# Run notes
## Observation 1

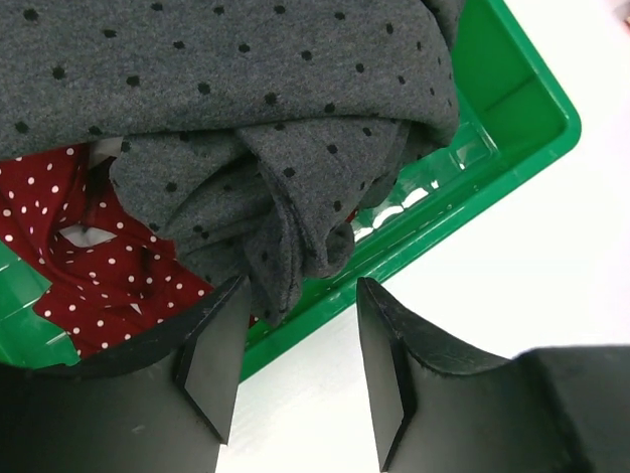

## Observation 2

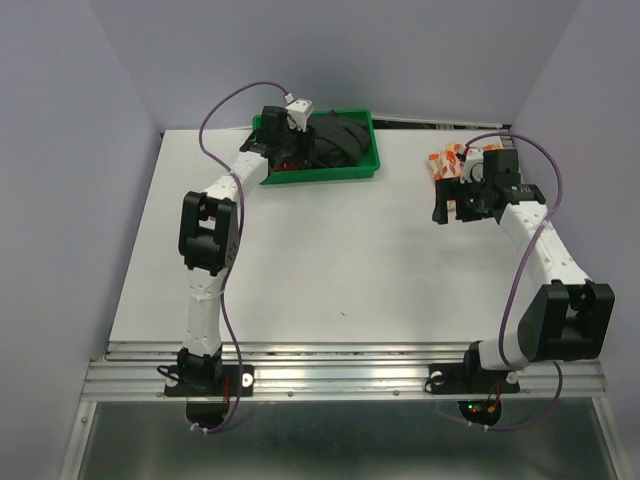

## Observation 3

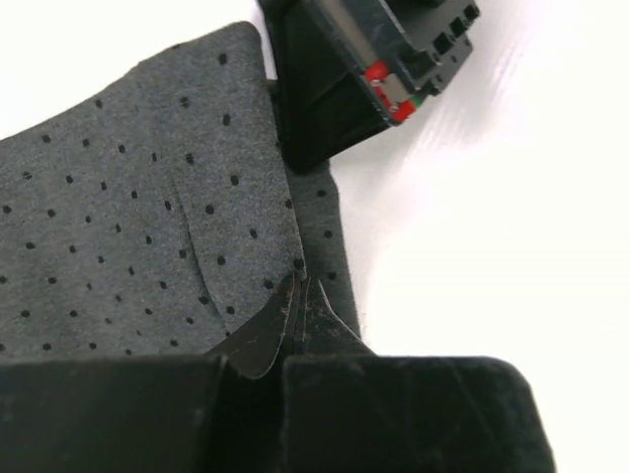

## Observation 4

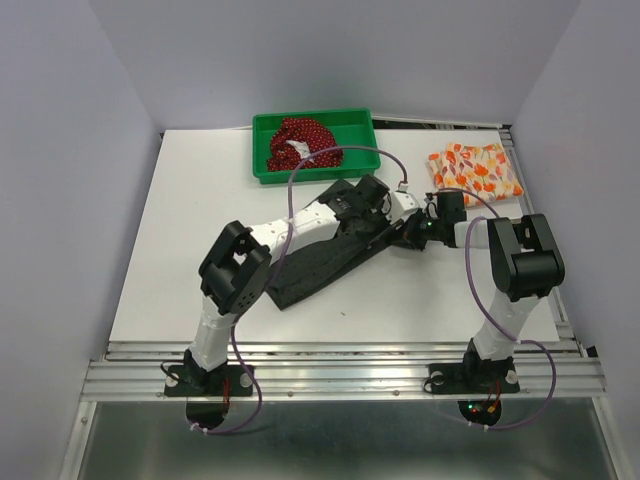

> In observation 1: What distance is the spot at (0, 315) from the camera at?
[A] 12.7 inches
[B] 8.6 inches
B
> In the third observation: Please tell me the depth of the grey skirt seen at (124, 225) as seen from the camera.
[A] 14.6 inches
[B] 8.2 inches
B
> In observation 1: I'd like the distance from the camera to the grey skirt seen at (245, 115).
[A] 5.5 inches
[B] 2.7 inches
A
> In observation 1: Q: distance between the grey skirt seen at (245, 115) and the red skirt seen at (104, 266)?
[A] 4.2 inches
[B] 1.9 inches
A
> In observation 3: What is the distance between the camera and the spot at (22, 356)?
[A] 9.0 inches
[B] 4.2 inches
A
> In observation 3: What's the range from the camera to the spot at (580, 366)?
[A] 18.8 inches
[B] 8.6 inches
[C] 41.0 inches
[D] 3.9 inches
B
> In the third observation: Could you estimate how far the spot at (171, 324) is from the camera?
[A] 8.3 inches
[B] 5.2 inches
A
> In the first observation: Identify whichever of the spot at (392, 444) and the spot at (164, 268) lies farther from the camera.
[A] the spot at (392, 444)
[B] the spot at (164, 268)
B
